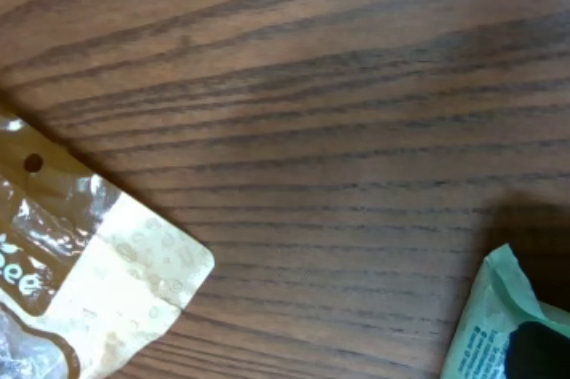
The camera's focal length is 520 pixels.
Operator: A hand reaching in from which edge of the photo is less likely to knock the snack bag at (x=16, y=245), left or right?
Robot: right
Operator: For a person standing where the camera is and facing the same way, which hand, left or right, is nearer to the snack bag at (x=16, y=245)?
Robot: left
